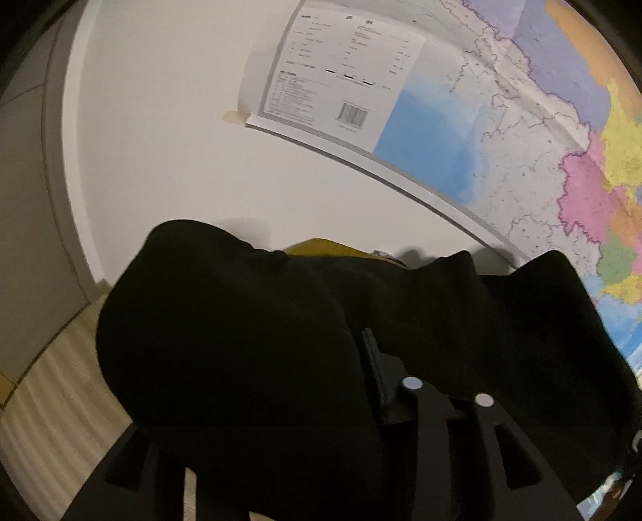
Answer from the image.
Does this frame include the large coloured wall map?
Yep
